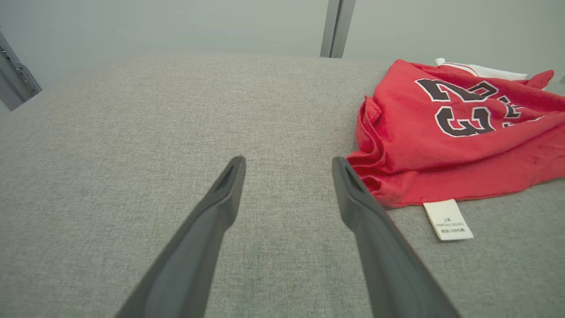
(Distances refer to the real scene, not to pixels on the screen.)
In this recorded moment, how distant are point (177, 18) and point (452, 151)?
72.1 cm

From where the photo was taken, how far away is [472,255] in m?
0.150

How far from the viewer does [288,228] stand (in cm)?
15.6

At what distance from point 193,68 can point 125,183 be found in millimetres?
223

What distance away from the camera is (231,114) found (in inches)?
9.48

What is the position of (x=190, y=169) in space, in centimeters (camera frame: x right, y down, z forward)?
(-8.0, 1.6, 18.5)

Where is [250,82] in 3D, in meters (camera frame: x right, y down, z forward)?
(-0.045, -0.095, 0.298)

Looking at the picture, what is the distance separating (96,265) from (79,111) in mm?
201

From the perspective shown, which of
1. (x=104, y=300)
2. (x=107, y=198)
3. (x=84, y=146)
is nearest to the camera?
(x=104, y=300)

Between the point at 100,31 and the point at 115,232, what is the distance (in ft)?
2.451

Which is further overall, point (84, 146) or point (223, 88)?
point (223, 88)

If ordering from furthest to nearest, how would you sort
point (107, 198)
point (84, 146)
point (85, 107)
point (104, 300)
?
point (85, 107)
point (84, 146)
point (107, 198)
point (104, 300)

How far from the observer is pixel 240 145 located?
0.208m

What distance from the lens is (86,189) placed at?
165 millimetres

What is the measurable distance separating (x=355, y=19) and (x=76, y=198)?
0.740 m

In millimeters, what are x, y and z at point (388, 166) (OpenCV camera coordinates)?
(87, 13, 178)

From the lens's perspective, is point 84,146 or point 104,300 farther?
point 84,146

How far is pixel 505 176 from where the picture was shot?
0.189 meters

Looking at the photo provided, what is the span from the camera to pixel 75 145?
0.199 meters

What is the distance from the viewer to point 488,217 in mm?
170

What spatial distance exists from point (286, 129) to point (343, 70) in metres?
0.192

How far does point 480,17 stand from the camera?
2.083 ft

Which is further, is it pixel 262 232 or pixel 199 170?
pixel 199 170
